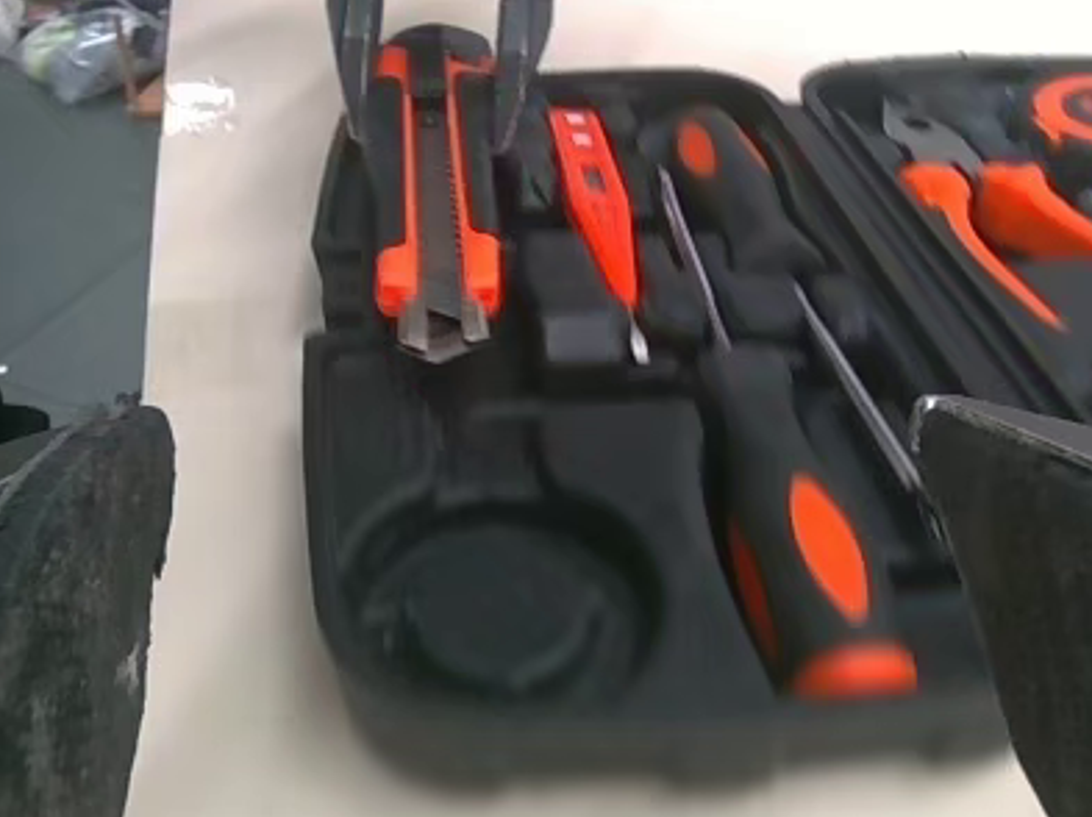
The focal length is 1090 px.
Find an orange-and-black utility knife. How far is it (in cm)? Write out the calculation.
Location: (426, 123)
Endpoints: (376, 196), (492, 190)
Size in pixels = √((492 - 376)² + (196 - 190)²) = 116 px
True size ≈ 3.1 cm
Depth = focal length · true size / size in pixels = 1090 · 3.1 / 116 = 29.1 cm
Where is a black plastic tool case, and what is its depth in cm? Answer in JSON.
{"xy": [523, 601], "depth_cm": 20.3}
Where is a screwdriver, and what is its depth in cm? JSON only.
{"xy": [809, 579], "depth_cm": 19.5}
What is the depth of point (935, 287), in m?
0.27
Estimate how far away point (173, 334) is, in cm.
30.2
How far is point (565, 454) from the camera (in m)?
0.23
